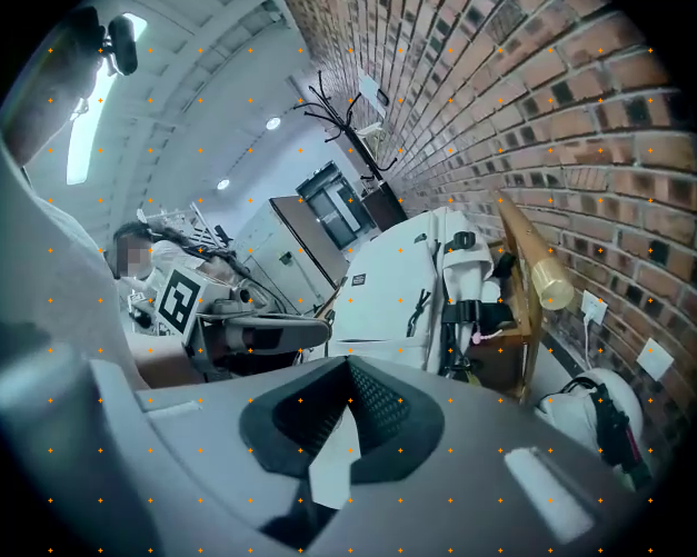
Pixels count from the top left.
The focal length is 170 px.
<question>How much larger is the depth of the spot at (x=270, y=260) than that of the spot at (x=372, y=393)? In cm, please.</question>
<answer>249.2</answer>
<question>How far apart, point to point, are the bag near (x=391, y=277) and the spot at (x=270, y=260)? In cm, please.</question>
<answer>264.0</answer>
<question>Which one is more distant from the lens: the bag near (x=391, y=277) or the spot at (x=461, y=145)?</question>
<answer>spot at (x=461, y=145)</answer>
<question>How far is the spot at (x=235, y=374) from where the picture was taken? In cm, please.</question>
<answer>14.8</answer>
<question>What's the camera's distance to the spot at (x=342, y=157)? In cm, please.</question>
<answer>443.1</answer>
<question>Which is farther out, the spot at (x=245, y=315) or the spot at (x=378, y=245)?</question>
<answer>spot at (x=378, y=245)</answer>
